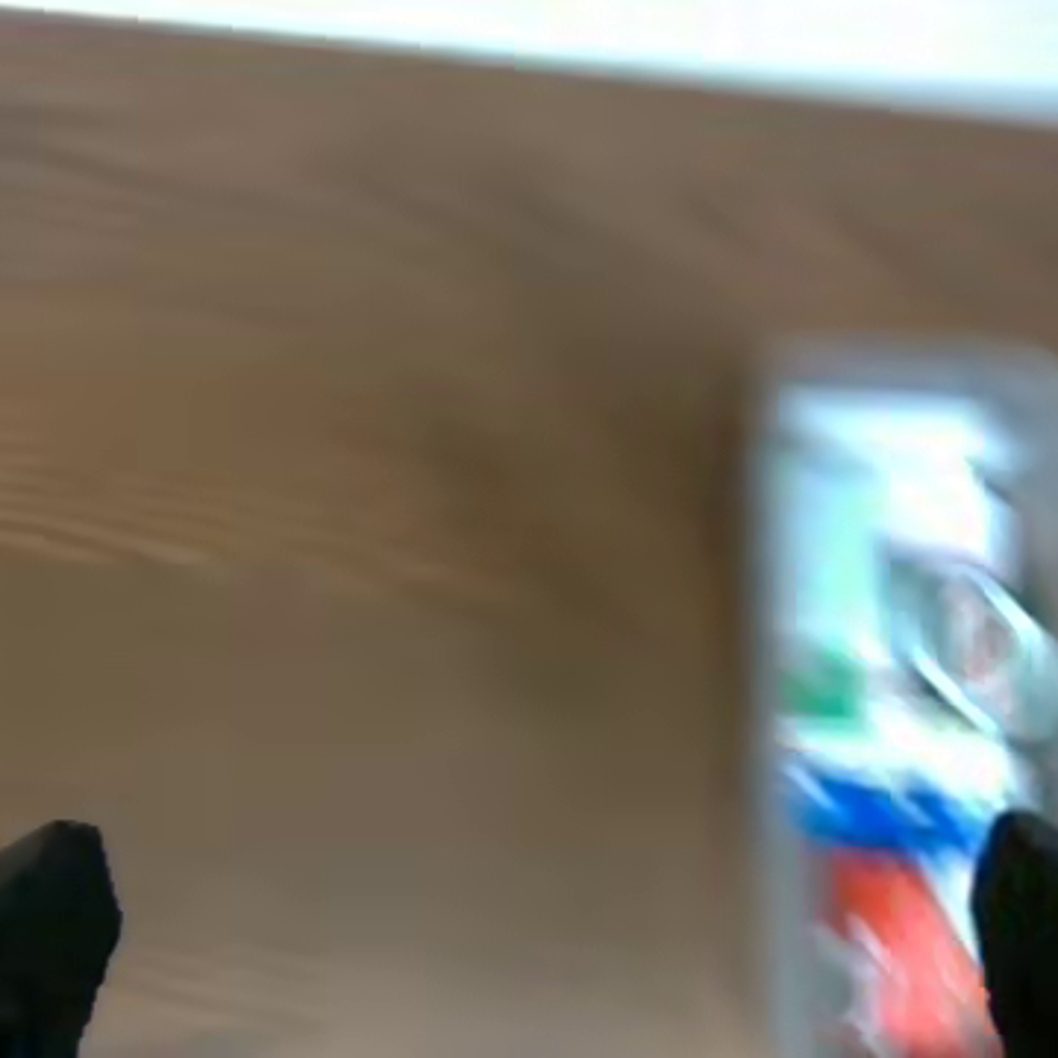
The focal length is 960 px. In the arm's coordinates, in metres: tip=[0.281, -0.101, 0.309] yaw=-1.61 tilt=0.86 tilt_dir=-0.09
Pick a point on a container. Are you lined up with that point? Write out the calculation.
Container: at (927, 374)
Where the gripper would land if lowered vertically: (466, 917)
Gap right in the picture ≈ 0.188 m
Gap up in the picture ≈ 0.216 m
Picture right, in the arm's axes = (cos(yaw), sin(yaw)) = (cos(-1.61), sin(-1.61)) = (-0.039, -0.999)
Picture up, in the arm's axes = (-sin(yaw), cos(yaw)) = (0.999, -0.039)
Move = gap right · picture right + gap up · picture up = 0.188 · (-0.039, -0.999) + 0.216 · (0.999, -0.039) = (0.208, -0.196) m
Target = tip + move = (0.281, -0.101) + (0.208, -0.196) = (0.489, -0.297) m
Distance to move = √(0.208² + (-0.196)²) = 0.286 m
Lined up (within 0.02 m)? 0.286 ≥ 0.02, so no
